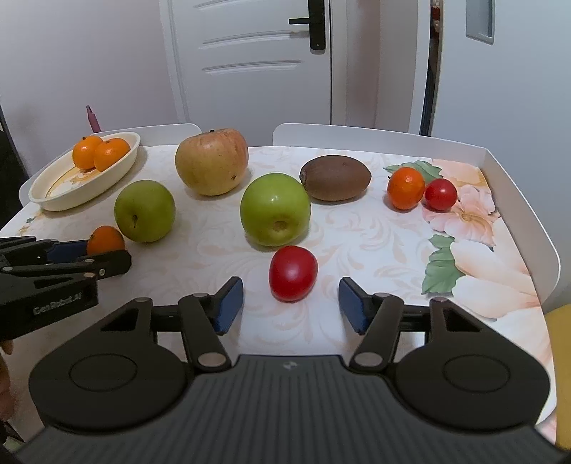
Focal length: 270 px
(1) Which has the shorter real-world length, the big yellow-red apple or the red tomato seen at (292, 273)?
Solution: red tomato
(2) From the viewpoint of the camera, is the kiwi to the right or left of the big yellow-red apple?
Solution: right
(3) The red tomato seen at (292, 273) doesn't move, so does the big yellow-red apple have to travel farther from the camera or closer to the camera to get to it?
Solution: closer
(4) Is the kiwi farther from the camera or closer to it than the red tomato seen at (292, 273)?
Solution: farther
